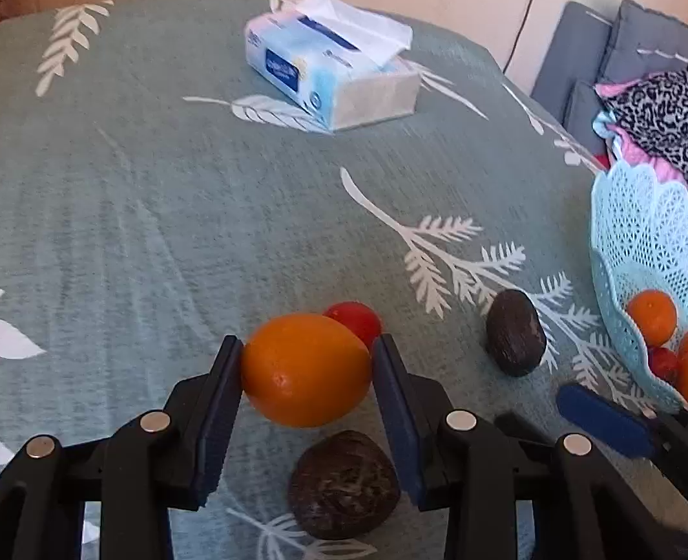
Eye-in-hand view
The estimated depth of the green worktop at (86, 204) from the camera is 0.178m.
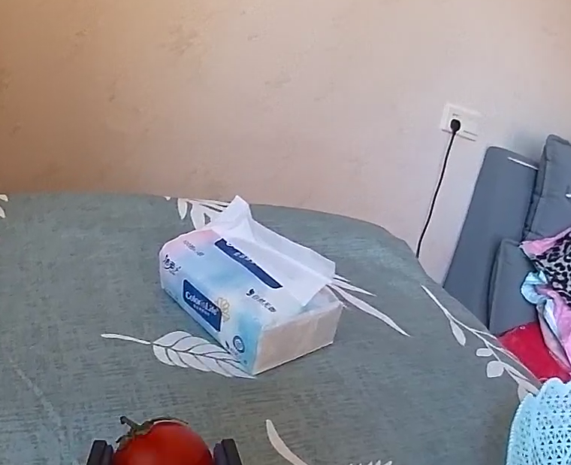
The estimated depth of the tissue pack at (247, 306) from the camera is 0.310m.
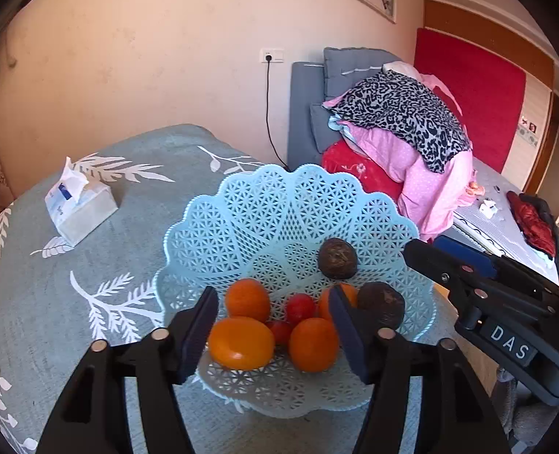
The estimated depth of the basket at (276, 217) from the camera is 0.233m.
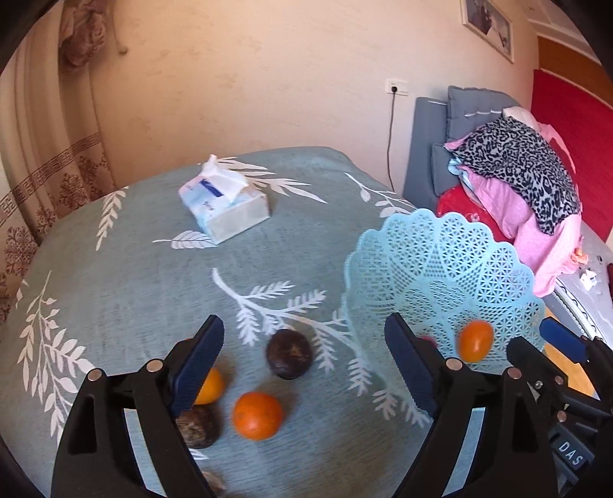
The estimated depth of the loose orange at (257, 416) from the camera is 0.131m.
